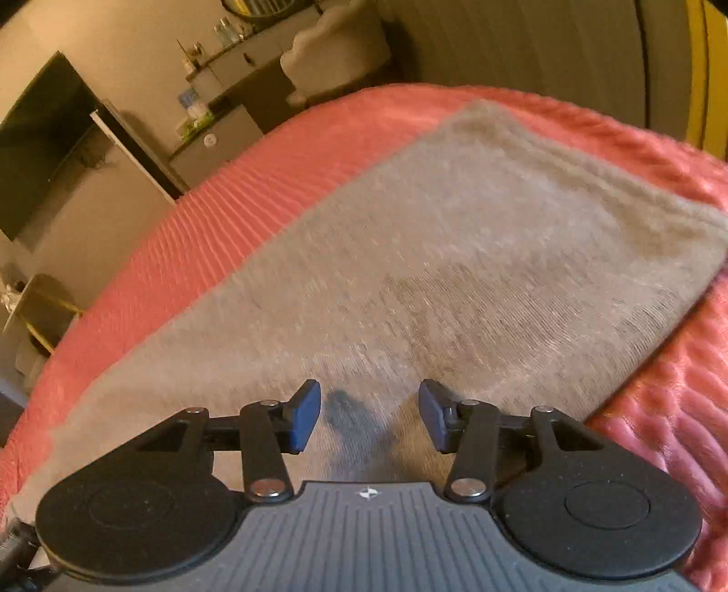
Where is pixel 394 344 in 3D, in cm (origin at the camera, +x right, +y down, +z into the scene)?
(1.2, 1.7, 15.5)

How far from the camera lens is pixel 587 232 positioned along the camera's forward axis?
147 mm

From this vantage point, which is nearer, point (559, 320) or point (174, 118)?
point (559, 320)

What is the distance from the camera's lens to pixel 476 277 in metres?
0.15

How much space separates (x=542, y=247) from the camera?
0.505 feet

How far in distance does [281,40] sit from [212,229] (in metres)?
1.32

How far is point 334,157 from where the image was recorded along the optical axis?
0.35 m

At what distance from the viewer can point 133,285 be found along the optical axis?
0.44 meters

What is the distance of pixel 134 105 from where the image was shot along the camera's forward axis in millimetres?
1279

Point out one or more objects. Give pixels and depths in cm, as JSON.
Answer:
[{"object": "pants", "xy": [455, 273], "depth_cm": 16.0}]

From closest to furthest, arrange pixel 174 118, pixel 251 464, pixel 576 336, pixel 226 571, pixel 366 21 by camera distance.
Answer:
pixel 226 571, pixel 251 464, pixel 576 336, pixel 366 21, pixel 174 118

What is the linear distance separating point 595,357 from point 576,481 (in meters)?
0.08

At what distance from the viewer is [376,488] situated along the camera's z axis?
0.06 m

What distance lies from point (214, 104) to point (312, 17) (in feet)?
2.04

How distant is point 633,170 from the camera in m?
0.17

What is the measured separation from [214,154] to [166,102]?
0.56 m

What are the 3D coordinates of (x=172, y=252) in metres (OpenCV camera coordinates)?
(-0.277, -0.078, 0.425)

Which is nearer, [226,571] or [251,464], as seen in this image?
[226,571]
